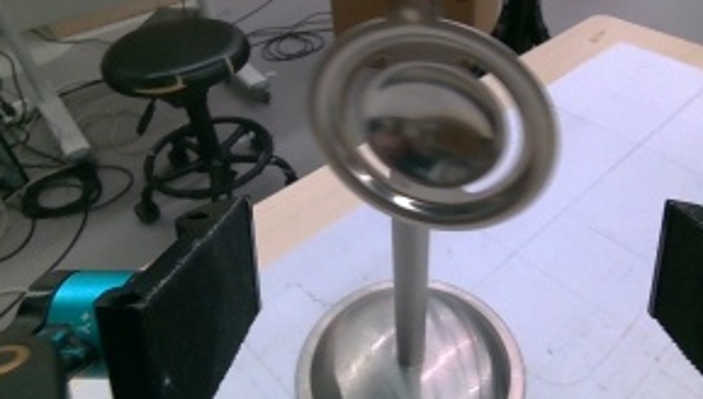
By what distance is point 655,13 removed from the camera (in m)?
2.245

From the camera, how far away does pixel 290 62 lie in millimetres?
2078

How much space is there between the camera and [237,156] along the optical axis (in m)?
1.442

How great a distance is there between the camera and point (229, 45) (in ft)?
3.925

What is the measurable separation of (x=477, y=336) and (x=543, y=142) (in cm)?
18.8

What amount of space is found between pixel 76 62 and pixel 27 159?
2.259 feet

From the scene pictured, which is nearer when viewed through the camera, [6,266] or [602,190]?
[602,190]

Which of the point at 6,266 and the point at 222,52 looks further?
the point at 6,266

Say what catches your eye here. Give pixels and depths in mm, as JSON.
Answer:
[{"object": "ringed disc", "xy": [436, 127], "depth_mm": 213}]

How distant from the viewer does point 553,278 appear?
387mm

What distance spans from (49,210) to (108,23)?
1245 mm

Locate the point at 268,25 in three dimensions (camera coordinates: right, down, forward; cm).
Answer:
(-35.3, -75.7, 234.6)

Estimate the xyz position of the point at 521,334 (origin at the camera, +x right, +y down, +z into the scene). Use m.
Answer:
(0.118, 0.094, 0.355)

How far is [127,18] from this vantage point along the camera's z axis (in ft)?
8.048

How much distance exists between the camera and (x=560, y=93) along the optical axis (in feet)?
1.889

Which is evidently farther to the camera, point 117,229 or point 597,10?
point 597,10

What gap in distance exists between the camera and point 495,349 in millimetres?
345

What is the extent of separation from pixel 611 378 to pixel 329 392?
18.1cm
